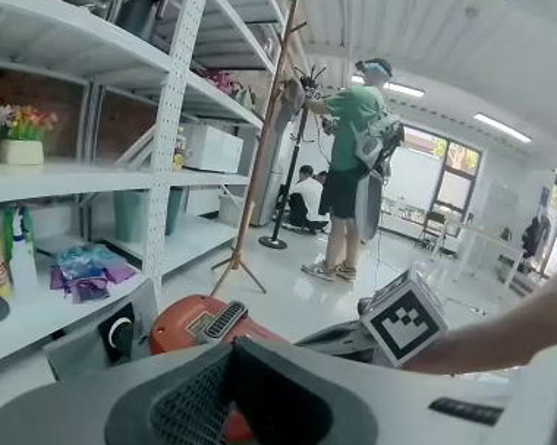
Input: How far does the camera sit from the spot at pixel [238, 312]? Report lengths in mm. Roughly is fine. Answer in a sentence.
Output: Its depth is about 358 mm.
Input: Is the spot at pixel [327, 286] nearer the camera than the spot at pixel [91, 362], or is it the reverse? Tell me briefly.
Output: The spot at pixel [91, 362].
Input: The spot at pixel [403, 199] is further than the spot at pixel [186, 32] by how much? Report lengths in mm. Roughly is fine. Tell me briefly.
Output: About 4612 mm.
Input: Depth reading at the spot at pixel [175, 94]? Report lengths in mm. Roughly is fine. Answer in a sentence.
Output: It's roughly 687 mm from the lens.
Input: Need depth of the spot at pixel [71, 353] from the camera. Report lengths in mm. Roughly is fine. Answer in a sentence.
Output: The spot at pixel [71, 353] sits about 221 mm away.
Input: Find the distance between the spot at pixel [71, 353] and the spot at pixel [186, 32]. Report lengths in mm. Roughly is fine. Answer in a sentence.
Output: My estimate is 1000 mm.
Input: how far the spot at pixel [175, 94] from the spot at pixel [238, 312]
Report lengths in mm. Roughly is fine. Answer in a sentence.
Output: It comes to 767 mm.
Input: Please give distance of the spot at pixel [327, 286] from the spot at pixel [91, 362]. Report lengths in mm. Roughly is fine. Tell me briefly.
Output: Approximately 1556 mm.
